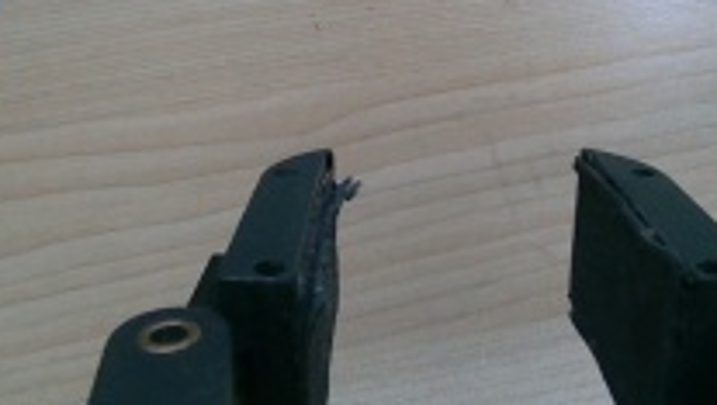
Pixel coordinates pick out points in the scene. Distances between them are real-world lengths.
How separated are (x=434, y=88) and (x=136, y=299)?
103 mm

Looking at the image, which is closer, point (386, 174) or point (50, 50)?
point (386, 174)

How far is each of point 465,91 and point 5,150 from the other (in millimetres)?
135

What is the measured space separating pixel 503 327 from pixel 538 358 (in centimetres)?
1.1

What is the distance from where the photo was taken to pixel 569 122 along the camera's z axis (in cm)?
21.3

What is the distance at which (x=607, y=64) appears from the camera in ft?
0.741

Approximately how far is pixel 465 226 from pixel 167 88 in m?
0.102

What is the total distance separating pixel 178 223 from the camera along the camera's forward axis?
0.657 ft

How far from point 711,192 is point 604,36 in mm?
64

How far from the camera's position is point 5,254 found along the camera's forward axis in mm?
198

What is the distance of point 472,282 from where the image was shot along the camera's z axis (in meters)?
0.185

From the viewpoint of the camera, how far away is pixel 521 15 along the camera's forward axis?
240 millimetres

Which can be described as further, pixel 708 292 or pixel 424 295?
pixel 424 295

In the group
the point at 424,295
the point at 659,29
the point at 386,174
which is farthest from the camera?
the point at 659,29

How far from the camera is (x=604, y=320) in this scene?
0.308ft

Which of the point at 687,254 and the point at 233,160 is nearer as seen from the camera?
the point at 687,254

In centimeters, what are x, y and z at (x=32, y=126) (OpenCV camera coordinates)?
(-9.6, -2.3, 22.4)

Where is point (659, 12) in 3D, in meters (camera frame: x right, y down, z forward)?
(0.098, -0.062, 0.238)

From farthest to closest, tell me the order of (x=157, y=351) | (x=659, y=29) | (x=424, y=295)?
(x=659, y=29) > (x=424, y=295) > (x=157, y=351)

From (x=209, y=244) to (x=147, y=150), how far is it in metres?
0.039

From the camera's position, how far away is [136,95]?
9.02 inches

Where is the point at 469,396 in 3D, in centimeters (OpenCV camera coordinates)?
(2.5, 4.3, 16.8)

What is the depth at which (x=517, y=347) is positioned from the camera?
0.572 feet
